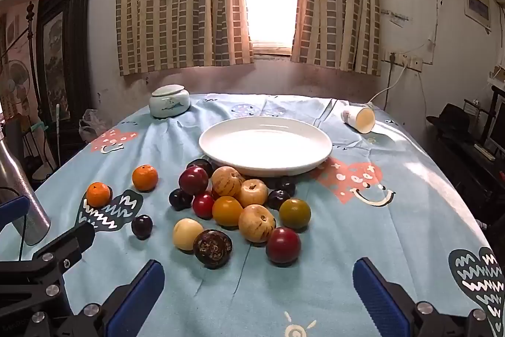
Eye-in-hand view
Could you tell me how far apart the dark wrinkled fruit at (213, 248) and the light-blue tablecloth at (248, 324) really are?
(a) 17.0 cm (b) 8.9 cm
b
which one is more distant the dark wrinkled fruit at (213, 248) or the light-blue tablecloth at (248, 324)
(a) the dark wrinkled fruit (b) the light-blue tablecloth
a
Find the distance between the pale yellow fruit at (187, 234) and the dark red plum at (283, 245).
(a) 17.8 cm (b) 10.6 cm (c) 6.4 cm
b
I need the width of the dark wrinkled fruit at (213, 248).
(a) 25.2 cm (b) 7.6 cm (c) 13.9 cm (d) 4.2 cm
d
